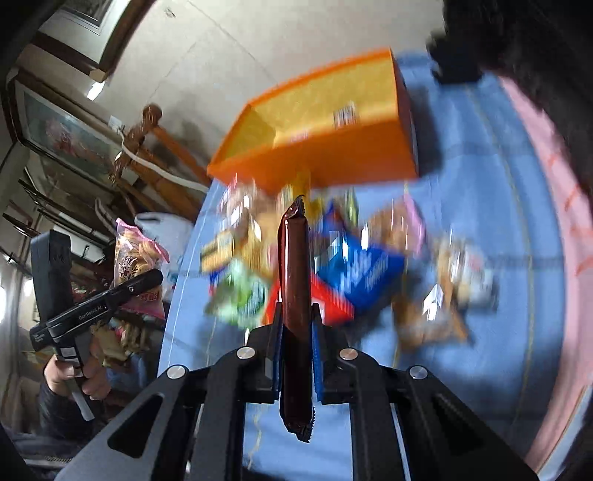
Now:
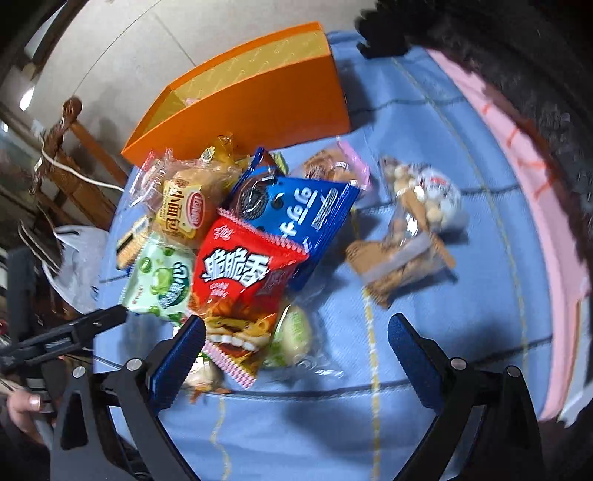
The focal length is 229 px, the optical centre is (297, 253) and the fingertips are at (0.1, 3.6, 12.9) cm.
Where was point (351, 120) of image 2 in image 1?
[419, 165]
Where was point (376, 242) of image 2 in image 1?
[413, 304]
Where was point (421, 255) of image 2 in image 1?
[441, 326]
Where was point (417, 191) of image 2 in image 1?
[452, 271]
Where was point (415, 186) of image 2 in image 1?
[452, 267]
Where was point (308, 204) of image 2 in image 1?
[364, 266]
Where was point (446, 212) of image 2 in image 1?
[473, 293]
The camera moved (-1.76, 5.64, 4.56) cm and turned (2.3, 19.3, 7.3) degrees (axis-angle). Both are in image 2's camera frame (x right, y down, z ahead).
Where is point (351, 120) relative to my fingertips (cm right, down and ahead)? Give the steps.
Same point in image 1: (419, 165)
Lens distortion: too large to triangulate
Depth by eye ≈ 26.9 cm
Right of the camera ≈ 7.3 cm
Down from the camera ≈ -18.1 cm
From the fingertips = (right, down, depth) - fingertips = (7.3, -18.1, 26.9) - (0.1, 3.6, 12.9) = (7.2, -21.7, 14.0) cm
Between the fingers? no
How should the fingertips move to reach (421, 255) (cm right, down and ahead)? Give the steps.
Same point in image 1: (441, 326)
Lens distortion: too large to triangulate
Depth by eye ≈ 15.2 cm
Right of the camera ≈ 9.2 cm
Down from the camera ≈ 0.2 cm
From the fingertips = (right, down, depth) - fingertips = (9.2, 0.2, 15.2) - (0.1, 3.6, 12.9) = (9.1, -3.4, 2.3) cm
Between the fingers? no
